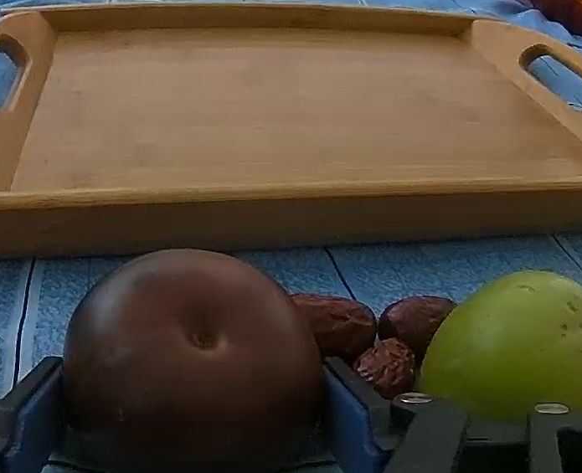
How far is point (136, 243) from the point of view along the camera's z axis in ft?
0.71

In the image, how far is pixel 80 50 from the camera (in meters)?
0.37

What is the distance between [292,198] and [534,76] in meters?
0.26

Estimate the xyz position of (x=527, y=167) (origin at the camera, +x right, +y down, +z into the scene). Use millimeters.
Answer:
(121, -33, 300)

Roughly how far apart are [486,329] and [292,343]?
0.156 feet

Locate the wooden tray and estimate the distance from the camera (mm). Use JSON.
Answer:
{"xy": [283, 211], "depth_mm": 223}

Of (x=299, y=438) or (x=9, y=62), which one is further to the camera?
(x=9, y=62)

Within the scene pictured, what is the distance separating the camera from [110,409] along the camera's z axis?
0.12 meters

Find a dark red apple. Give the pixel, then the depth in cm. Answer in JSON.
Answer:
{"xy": [195, 362], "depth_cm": 12.6}

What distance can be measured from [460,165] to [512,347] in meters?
0.17

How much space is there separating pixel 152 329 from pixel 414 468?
6.7 cm

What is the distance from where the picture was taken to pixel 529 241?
0.26 m

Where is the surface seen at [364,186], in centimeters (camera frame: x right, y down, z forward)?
(2.7, -1.8, 22.9)

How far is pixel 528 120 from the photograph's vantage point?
345 millimetres

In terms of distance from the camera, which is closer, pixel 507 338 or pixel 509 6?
pixel 507 338

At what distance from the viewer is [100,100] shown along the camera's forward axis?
311mm

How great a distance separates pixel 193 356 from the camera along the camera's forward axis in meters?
0.13

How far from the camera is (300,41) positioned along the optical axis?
16.10 inches

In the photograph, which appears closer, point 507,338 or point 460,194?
point 507,338
